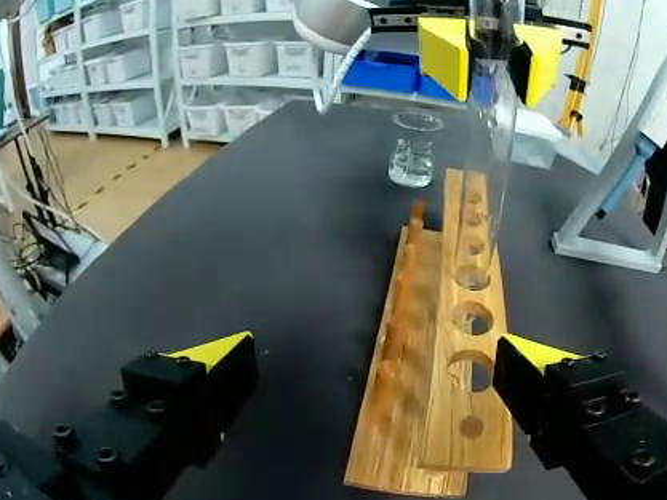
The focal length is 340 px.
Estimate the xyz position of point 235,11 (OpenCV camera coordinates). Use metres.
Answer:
(-0.660, -1.436, 1.646)

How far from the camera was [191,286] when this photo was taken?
28.4 centimetres

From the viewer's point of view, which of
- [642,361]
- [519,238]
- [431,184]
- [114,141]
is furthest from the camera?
[114,141]

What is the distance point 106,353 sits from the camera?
0.220 meters

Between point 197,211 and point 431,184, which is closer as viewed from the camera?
point 197,211

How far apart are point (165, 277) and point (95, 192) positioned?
2.212 meters

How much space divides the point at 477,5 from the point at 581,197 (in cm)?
45.9

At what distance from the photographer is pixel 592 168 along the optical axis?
0.453m

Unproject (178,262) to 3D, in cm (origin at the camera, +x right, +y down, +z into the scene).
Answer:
(-15.3, 1.5, 30.7)

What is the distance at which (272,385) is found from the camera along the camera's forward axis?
0.706 ft

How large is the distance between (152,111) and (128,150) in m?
0.492

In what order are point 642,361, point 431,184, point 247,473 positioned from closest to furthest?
point 247,473 → point 642,361 → point 431,184

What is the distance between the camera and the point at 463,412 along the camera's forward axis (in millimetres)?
115

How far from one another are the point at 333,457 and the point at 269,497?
4.7 centimetres

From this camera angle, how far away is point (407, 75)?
1.565 meters

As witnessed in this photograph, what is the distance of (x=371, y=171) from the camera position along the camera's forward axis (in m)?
0.452

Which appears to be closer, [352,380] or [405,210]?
[352,380]

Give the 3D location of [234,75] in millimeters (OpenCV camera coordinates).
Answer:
(-674, -1098, 1909)

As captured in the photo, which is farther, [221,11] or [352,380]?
[221,11]

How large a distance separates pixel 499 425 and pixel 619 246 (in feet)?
1.115

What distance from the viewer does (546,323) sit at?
24.4 centimetres

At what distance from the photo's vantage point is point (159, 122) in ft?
7.439

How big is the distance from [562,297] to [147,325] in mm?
370
